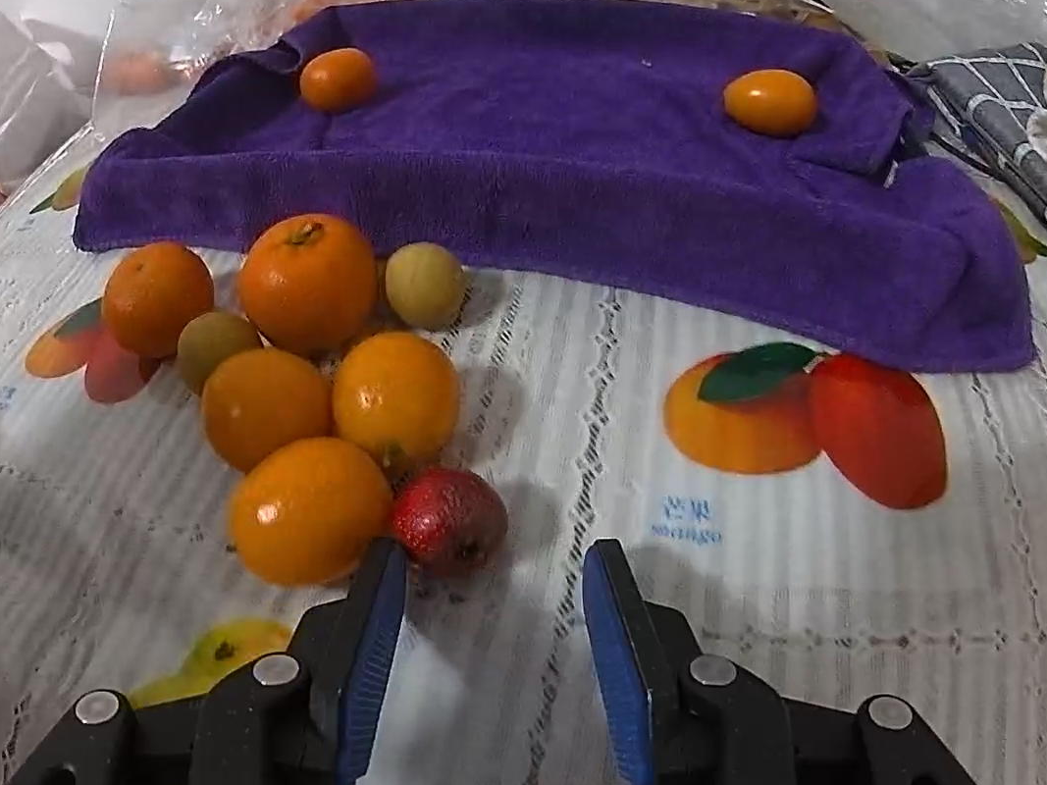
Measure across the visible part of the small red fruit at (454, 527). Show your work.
True size ~ 2.4 cm
Opposite edges: (418, 475), (482, 567)
Apparent size = sqrt((482 - 418)**2 + (567 - 475)**2) = 112 px
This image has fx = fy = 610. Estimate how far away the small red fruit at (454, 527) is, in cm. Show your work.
Distance from the camera = focal length * true size / apparent size = 610 * 2.4 / 112 = 13.1 cm
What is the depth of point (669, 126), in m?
0.240
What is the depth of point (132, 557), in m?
0.141
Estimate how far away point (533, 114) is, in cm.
25.7
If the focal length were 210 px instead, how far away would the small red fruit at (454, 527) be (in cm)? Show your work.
Distance from the camera = focal length * true size / apparent size = 210 * 2.4 / 112 = 4.5 cm
